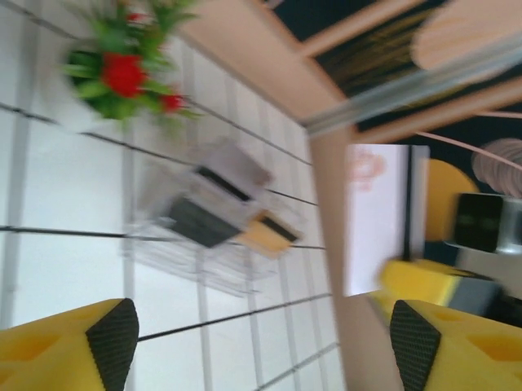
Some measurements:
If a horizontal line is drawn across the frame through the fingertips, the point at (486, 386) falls below it.
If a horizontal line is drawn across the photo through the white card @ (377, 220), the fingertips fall below it.
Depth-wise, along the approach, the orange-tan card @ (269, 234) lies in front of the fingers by 27.4 cm.
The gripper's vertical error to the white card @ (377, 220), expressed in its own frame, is 2.2 cm down.
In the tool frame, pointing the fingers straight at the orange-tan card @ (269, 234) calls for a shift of 1.0 cm to the right and 14.9 cm down.
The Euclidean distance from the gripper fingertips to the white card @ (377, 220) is 11.5 cm.
